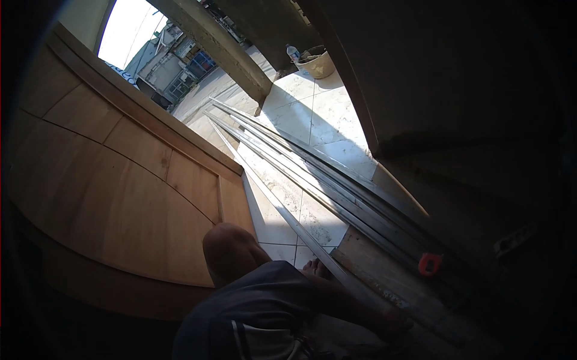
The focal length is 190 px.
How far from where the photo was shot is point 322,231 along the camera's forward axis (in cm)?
72.3

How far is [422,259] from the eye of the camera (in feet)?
1.37

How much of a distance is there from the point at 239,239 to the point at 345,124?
2.644ft

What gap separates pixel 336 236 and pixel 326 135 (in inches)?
21.51

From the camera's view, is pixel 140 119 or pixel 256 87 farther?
pixel 256 87

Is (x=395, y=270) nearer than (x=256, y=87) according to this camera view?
Yes

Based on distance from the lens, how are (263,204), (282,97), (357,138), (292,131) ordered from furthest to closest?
1. (282,97)
2. (292,131)
3. (263,204)
4. (357,138)

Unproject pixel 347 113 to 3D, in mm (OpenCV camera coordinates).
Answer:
(321, -388, 970)

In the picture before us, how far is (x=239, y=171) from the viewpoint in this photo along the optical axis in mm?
1147

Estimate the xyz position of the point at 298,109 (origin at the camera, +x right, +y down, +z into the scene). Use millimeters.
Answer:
(58, -509, 1240)

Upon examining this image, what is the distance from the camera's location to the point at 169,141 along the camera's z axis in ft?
2.26

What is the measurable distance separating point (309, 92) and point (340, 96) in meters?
0.29

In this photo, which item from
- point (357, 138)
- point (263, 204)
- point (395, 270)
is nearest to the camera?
point (395, 270)

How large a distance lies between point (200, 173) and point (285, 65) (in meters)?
1.76

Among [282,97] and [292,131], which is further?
[282,97]

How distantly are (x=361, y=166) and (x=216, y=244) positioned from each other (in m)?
0.62

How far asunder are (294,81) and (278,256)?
140.7 cm

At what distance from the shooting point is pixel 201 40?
41.37 inches

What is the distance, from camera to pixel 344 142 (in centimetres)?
87.1

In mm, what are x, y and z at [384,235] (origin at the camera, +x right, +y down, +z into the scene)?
(321, 186, 558)

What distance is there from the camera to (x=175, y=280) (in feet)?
1.25

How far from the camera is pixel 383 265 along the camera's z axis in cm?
52.4

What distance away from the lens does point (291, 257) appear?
73.3cm
